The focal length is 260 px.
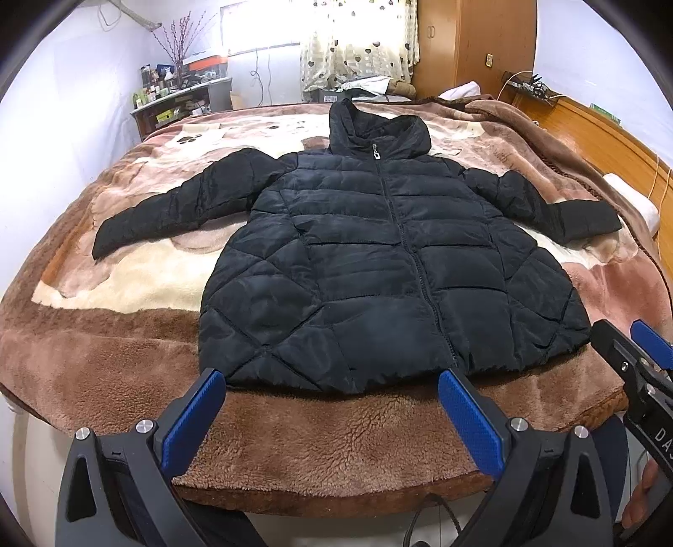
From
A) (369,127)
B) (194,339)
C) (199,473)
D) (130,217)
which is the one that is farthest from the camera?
(369,127)

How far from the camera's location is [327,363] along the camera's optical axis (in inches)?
9.32

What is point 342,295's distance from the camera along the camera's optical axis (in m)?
0.289

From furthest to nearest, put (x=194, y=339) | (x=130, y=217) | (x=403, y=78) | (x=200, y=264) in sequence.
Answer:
(x=403, y=78)
(x=130, y=217)
(x=200, y=264)
(x=194, y=339)

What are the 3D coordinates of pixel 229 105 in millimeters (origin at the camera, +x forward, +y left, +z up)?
(1546, 834, 1502)

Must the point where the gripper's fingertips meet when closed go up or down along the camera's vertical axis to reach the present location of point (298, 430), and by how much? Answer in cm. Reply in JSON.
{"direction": "down", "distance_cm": 8.3}

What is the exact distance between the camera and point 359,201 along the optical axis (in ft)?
1.369

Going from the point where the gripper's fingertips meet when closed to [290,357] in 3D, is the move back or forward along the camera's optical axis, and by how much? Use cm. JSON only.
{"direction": "forward", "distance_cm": 10.7}

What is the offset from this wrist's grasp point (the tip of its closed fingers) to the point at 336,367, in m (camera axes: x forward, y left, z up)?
(0.104, -0.003, -0.033)

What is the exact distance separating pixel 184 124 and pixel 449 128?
3.957 ft

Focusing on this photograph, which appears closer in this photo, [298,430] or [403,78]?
[298,430]

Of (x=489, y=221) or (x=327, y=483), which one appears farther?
(x=489, y=221)

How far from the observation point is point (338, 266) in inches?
12.45

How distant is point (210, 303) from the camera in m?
0.275

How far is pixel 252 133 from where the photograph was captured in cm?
79.3

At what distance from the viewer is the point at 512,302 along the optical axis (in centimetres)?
26.7

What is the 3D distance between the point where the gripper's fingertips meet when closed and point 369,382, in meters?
0.111

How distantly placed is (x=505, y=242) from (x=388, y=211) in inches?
7.94

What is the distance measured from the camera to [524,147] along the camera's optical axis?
60.8cm

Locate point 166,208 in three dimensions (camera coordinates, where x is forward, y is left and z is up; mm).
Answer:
(432, 342, 174)

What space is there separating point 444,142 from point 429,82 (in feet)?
3.690

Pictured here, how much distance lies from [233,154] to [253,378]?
47.3cm

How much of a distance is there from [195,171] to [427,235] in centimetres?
59.9

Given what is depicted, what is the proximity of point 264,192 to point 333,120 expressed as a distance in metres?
0.324

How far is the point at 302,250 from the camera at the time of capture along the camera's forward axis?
33.1 centimetres

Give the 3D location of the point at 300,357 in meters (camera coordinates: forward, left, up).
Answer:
(0.239, 0.031, -0.059)

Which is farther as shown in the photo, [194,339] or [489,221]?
[489,221]
